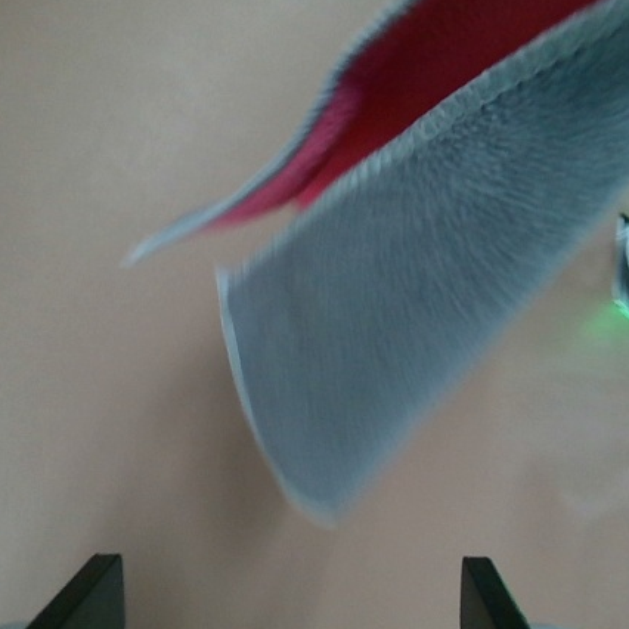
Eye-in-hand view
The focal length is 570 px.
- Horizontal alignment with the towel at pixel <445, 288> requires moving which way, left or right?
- Right.
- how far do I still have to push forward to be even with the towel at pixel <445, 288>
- 0.9 cm.
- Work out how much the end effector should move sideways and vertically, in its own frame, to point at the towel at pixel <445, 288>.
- Right 4.4 cm; up 8.0 cm.
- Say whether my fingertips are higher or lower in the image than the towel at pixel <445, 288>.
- Lower.
